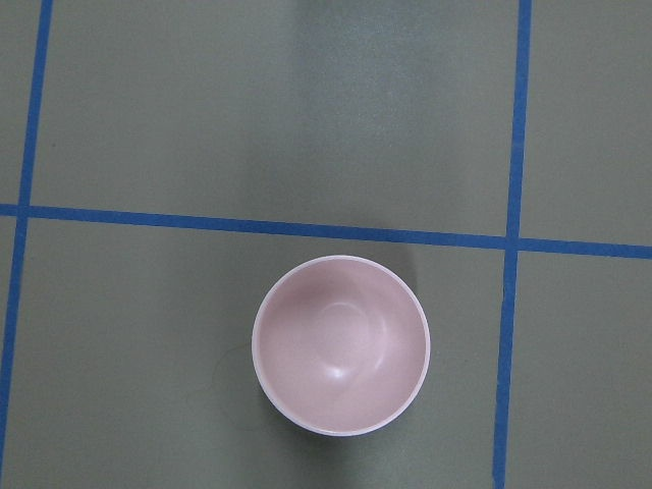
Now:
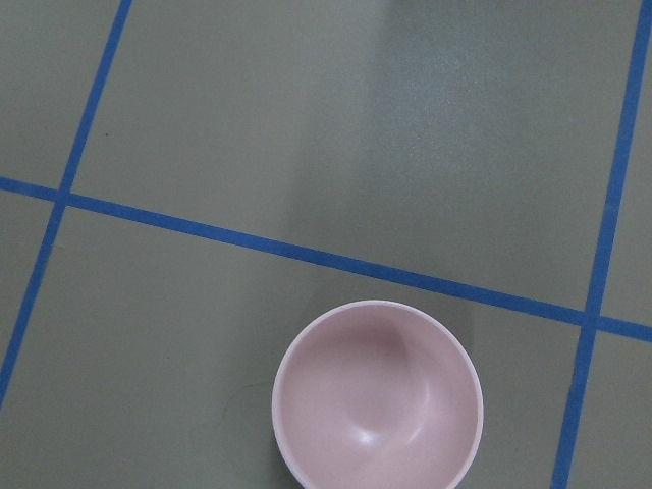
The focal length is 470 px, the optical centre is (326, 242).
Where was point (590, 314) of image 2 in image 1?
[511, 238]
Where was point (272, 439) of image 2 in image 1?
[259, 391]
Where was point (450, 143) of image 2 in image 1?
[373, 107]
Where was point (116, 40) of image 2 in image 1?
[45, 52]
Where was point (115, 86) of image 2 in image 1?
[53, 97]
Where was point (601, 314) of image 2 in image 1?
[520, 236]
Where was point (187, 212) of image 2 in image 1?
[146, 206]
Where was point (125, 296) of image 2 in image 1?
[103, 292]
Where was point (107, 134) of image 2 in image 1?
[54, 145]
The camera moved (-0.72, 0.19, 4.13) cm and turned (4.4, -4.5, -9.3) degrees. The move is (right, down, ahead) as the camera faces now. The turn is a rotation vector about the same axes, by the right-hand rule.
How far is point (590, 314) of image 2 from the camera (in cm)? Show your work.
In image 1: (511, 238)
Lens distortion: small
With the camera's turn undone = (511, 238) rotated by (-4.4, 4.5, 9.3) degrees = (551, 309)
Disparity in x = 551 - 590 = -39 px
Pixels from centre = 551 - 326 = 225 px
Depth = (focal length * move right - pixels from centre * move ahead) / disparity = (470 * (-0.72) - 225 * 4.13) / (-39) = (-338.4 - 929.25) / (-39) = -1267.65 / (-39) = 32.5 cm
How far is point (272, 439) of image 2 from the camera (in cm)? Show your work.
In image 1: (259, 391)
Lens distortion: small
With the camera's turn undone = (259, 391) rotated by (-4.4, 4.5, 9.3) degrees = (268, 420)
Disparity in y = 420 - 439 = -19 px
Pixels from centre = 420 - 242 = 178 px
Depth = (focal length * move down - pixels from centre * move ahead) / disparity = (470 * 0.19 - 178 * 4.13) / (-19) = (89.3 - 735.14) / (-19) = -645.84 / (-19) = 34.0 cm
